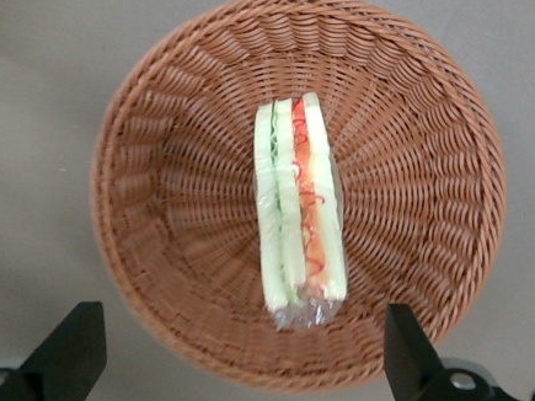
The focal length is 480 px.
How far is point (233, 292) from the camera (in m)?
0.394
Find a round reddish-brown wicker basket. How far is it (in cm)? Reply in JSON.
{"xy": [427, 121], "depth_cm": 35.8}
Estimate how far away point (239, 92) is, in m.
0.366
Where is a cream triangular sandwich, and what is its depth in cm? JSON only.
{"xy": [300, 213], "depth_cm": 29.1}
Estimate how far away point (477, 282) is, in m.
0.336
